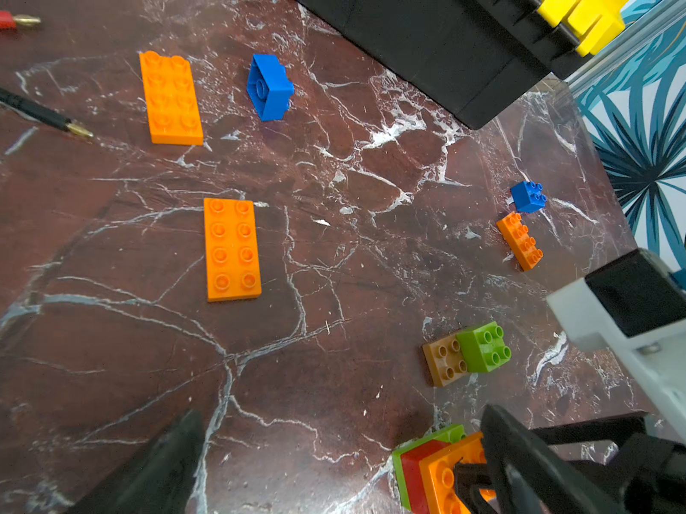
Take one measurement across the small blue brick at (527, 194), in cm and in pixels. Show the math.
True size ≈ 4.1 cm
Edges: (523, 181), (534, 212)
Size in the image = sqrt((534 - 523)^2 + (212 - 181)^2) = 33 px
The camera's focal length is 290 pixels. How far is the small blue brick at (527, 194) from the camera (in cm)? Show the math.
Distance = focal length * true size / size in the image = 290 * 4.1 / 33 = 36.0 cm
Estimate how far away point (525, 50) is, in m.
0.295
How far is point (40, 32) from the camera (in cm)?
18.6
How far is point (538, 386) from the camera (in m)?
0.292
